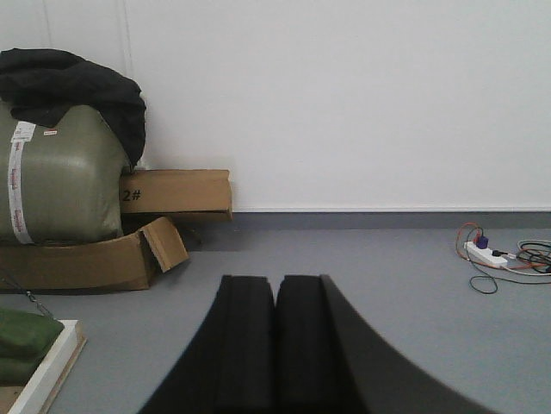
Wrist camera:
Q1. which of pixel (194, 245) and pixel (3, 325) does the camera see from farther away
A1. Pixel (194, 245) sits farther back.

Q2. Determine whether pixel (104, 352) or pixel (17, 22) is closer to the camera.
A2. That's pixel (104, 352).

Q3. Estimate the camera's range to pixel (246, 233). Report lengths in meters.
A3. Its depth is about 2.21m.

